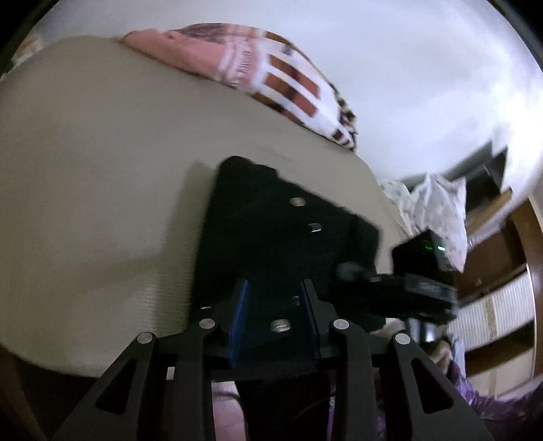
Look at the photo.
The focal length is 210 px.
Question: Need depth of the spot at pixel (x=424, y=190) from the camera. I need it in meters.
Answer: 1.000

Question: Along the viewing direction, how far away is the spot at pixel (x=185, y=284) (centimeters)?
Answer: 17.3

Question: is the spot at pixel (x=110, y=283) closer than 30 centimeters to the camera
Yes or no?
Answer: yes

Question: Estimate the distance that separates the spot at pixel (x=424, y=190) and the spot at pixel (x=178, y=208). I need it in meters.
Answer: 1.306

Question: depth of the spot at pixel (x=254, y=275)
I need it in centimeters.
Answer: 19.8

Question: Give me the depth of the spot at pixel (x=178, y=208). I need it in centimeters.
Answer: 20.1

